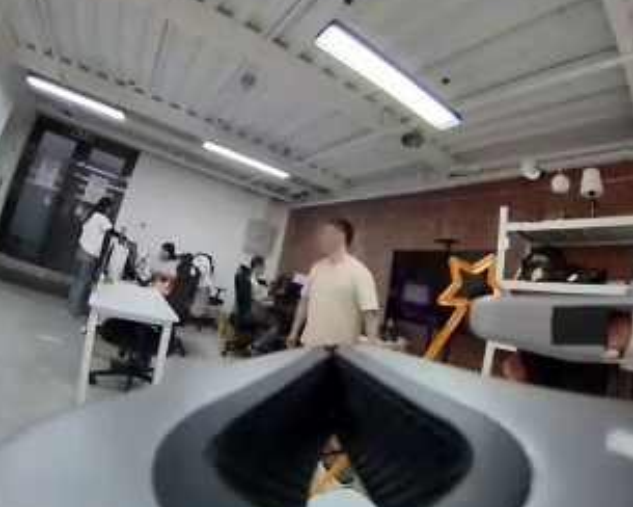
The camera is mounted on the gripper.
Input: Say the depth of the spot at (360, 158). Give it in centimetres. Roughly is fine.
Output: Approximately 397 centimetres.
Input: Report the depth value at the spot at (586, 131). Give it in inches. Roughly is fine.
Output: 86 inches from the camera.
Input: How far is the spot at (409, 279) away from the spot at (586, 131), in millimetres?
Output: Somewhere around 2233 millimetres.
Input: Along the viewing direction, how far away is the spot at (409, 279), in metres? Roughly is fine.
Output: Estimated at 3.13 metres.
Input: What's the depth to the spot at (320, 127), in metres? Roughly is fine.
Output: About 3.35 metres from the camera.
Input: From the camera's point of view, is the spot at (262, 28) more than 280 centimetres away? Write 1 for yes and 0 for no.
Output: 0
